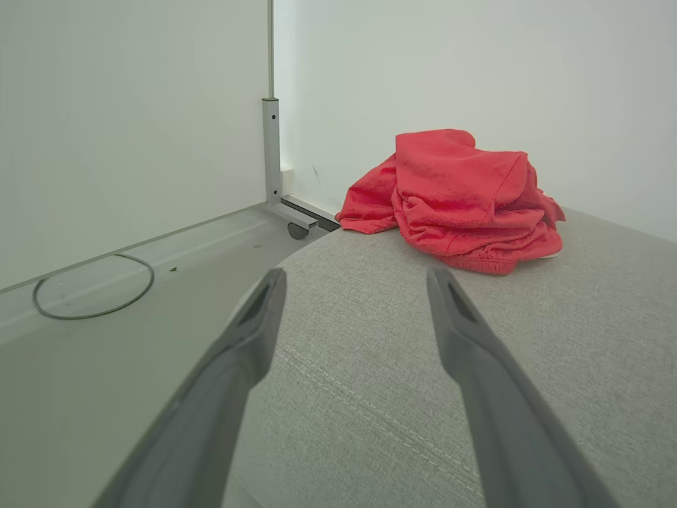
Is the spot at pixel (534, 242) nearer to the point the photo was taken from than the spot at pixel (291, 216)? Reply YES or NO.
YES
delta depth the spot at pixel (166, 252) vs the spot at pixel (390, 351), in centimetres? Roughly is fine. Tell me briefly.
It's 68 centimeters deeper.
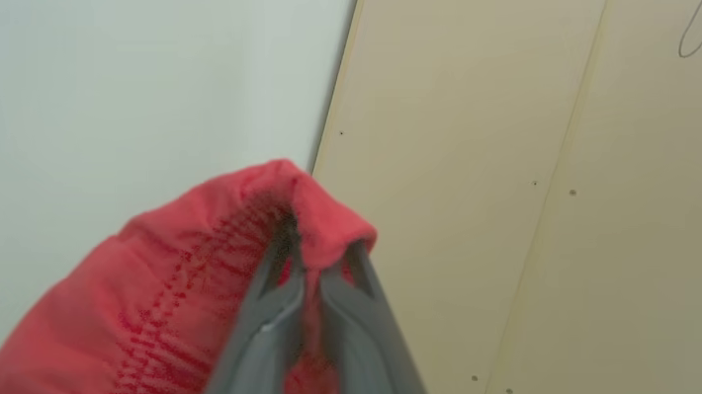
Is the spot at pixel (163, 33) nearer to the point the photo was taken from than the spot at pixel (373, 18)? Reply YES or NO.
YES
